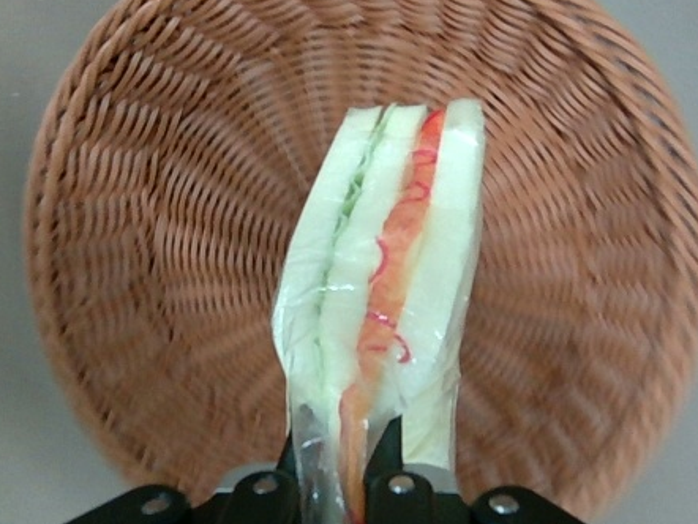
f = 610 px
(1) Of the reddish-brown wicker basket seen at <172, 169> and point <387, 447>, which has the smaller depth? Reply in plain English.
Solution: The reddish-brown wicker basket seen at <172, 169> and point <387, 447> differ in depth, and the closer of them is point <387, 447>.
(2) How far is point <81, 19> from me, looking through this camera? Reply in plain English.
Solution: Judging by eye, point <81, 19> is 12.2 inches from the camera.
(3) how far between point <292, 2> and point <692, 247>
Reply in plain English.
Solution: Measured point to point, point <292, 2> and point <692, 247> are 7.6 inches apart.
